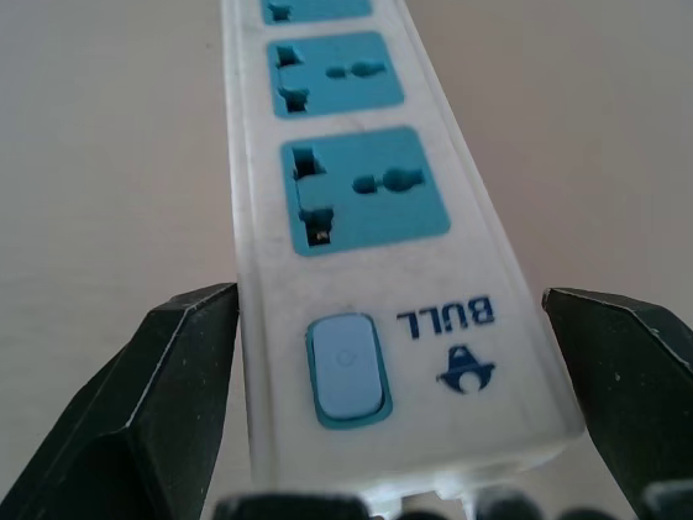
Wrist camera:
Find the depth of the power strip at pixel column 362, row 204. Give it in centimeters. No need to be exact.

around 10 cm

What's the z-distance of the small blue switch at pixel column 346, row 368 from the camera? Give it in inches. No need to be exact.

around 3 in

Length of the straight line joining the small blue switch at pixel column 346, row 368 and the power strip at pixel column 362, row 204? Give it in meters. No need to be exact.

around 0.04 m

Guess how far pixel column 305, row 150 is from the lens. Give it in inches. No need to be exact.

around 4 in

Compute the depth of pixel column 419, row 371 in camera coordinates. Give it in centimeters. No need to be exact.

around 9 cm

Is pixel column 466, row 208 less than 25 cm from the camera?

yes

